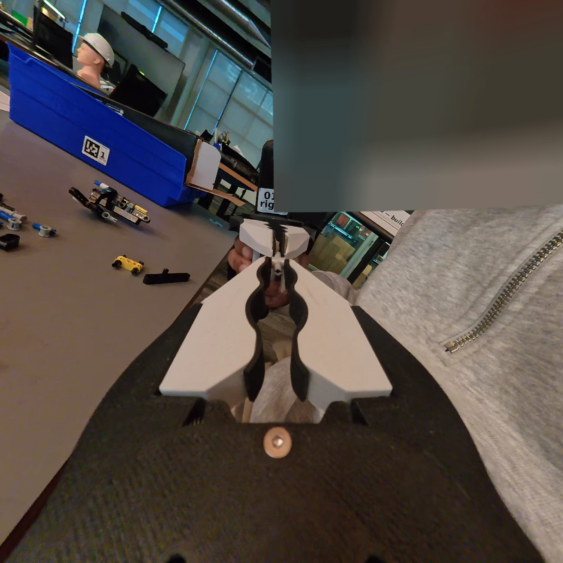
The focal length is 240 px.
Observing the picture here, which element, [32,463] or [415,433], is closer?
[415,433]

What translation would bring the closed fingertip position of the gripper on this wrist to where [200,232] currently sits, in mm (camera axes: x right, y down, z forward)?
(-153, -78, 295)

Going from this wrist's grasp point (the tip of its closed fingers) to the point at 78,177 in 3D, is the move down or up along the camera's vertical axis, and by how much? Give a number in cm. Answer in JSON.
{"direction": "up", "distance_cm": 14.0}

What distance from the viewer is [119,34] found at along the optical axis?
4554 mm

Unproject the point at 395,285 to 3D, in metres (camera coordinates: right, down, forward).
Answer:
(0.104, 0.003, 0.216)

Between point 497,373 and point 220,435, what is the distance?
14.1cm

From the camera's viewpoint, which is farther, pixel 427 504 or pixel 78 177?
pixel 78 177

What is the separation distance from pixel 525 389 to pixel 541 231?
0.090 meters

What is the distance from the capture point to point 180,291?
0.255m

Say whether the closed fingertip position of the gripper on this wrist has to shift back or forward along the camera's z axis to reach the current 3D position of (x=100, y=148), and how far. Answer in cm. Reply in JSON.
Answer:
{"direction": "forward", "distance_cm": 25.0}

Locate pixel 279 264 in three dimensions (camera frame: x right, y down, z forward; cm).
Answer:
(-0.1, -1.0, 14.3)

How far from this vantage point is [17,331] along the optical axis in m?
0.134

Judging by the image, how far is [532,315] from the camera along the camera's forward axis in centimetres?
11.6

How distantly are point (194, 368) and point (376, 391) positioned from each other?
0.170ft

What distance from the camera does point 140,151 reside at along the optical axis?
40.2 centimetres

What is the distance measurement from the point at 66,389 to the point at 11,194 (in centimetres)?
23.4

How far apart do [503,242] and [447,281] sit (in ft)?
0.129

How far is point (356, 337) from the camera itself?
3.15 inches

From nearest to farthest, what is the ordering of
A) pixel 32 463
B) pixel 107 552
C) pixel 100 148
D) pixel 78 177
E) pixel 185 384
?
pixel 107 552 → pixel 185 384 → pixel 32 463 → pixel 78 177 → pixel 100 148

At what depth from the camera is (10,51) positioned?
345 mm

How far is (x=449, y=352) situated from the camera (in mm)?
146

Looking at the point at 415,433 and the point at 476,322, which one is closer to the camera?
the point at 415,433

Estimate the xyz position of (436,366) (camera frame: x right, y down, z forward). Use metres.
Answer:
(0.096, 0.052, 0.146)

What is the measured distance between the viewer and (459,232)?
0.631 feet

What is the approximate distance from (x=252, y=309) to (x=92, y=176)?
17.77 inches

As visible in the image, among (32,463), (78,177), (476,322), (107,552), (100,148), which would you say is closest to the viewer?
(107,552)

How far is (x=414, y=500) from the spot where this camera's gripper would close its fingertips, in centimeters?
12.5
